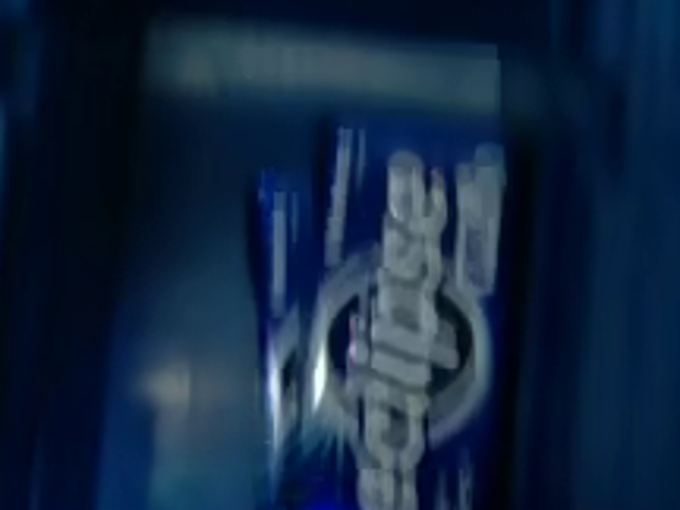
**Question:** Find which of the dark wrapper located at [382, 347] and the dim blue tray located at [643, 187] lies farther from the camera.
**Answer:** The dark wrapper.

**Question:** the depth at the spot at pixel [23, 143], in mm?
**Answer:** 152 millimeters.

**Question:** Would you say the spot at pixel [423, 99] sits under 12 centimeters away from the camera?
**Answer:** Nope.

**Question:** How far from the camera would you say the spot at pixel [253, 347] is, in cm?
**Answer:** 22.2 centimeters.

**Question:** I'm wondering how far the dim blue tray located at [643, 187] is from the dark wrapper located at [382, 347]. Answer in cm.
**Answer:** 5.2 centimeters.

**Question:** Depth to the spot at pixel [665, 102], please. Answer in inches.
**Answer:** 5.8 inches.

